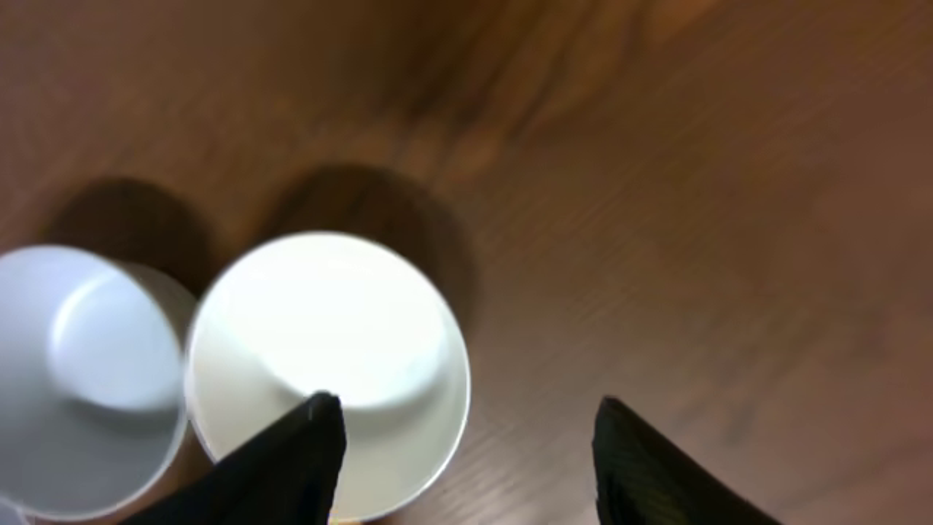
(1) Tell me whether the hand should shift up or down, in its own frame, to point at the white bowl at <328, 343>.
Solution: down
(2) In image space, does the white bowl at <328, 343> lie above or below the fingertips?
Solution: above
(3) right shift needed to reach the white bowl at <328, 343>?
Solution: nope
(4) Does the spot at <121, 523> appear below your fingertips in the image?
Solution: yep
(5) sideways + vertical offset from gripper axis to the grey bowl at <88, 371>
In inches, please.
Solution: left by 8.0 inches and down by 3.5 inches
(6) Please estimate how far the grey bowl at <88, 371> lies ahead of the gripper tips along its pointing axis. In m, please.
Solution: approx. 0.132 metres
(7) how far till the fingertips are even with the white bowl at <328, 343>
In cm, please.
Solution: approx. 12.9 centimetres
